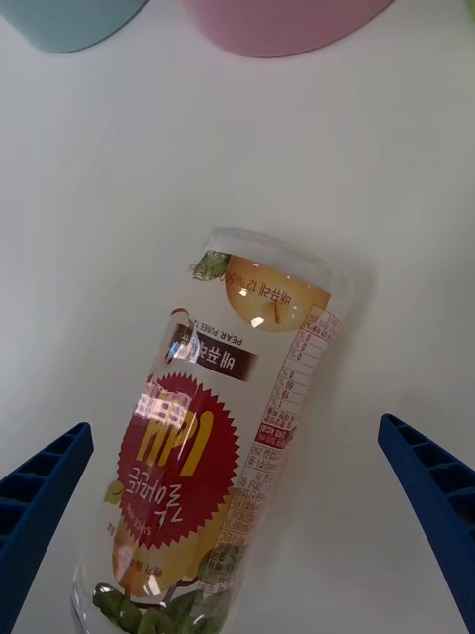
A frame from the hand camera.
[request] Checking: how far is the spot at <49, 565> from my camera right now? Reply in plain English.
[reply] It's 217 mm away.
[request] the depth at the spot at <293, 143>? Reply in plain English.
[reply] Close to 207 mm.
[request] Could you estimate how far the bottle at <219, 436> is from the camera? Reply in plain English.
[reply] 132 mm, roughly.
[request] For this image, determine the depth of the spot at <44, 56>. Reply in plain English.
[reply] That's 289 mm.
[request] At what distance from the camera does the spot at <40, 357> appear? Reply in plain English.
[reply] About 244 mm.
[request] Checking: how far is the spot at <289, 540> from my camera right now? Reply in plain English.
[reply] It's about 177 mm away.
[request] What's the as-the-crow-flies distance from the spot at <49, 565> to the bottle at <219, 436>? Reply in plain English.
[reply] About 164 mm, straight-line.
[request] how far away is the spot at <271, 44> from the camera in this shot
Reply in plain English.
[reply] The depth is 208 mm.
